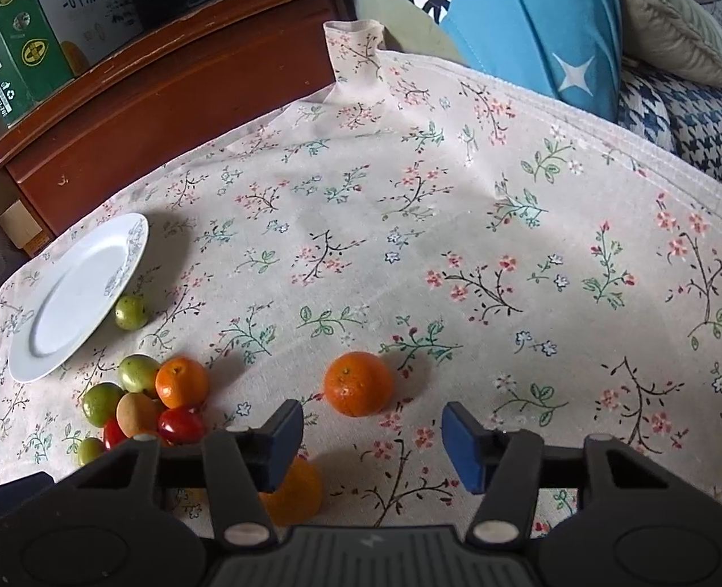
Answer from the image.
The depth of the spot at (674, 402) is 0.160 meters.
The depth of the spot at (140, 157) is 0.442 meters.
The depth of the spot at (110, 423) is 0.230 meters.
